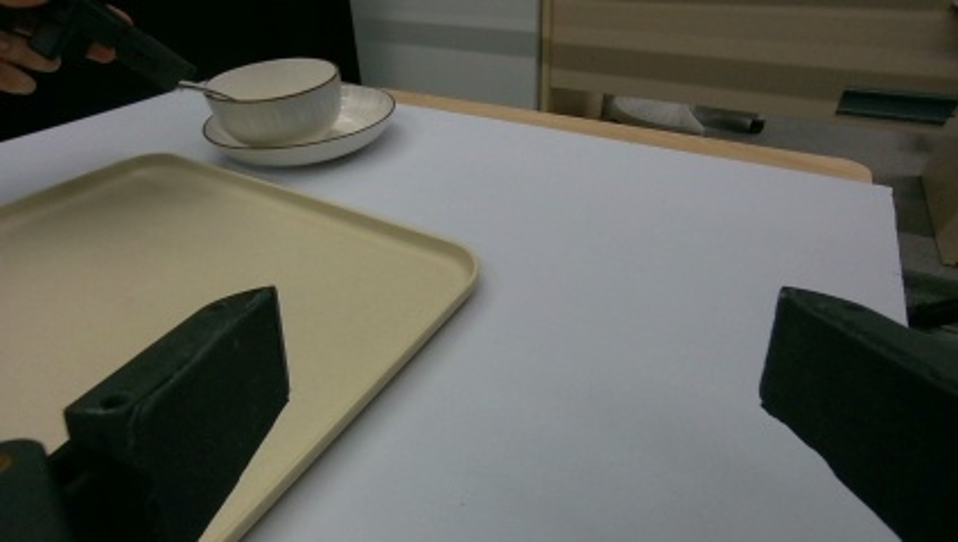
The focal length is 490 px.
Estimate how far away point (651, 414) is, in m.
0.21
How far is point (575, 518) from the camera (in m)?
0.18
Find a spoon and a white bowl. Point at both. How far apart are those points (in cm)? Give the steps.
Spoon: at (188, 84), depth ≈ 39.1 cm
White bowl: at (283, 107), depth ≈ 38.2 cm
Offset in the image plane ≈ 8.3 cm
Depth offset = 39.1 − 38.2 = 0.9 cm
Total distance = √(offset in the image plane² + depth offset²) = √(8.3² + 0.9²) = 8.3 cm
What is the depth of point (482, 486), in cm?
18.8
